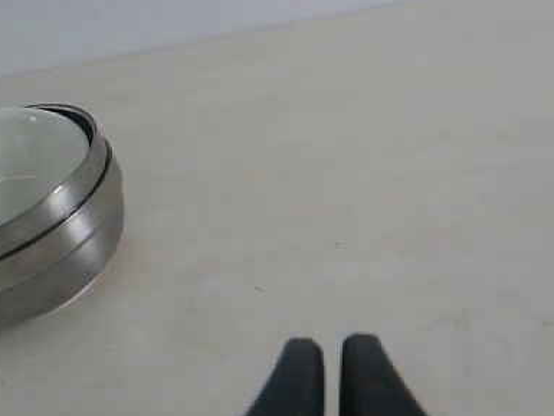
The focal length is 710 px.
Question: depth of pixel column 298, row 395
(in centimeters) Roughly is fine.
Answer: 9

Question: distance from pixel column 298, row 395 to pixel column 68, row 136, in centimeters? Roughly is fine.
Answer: 37

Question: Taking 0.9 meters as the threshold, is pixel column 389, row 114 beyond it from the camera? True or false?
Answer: false

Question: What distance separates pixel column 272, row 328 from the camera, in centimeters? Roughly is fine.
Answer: 36

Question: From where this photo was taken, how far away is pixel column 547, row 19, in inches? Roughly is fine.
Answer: 22

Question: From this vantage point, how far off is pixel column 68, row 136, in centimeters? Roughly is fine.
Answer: 43

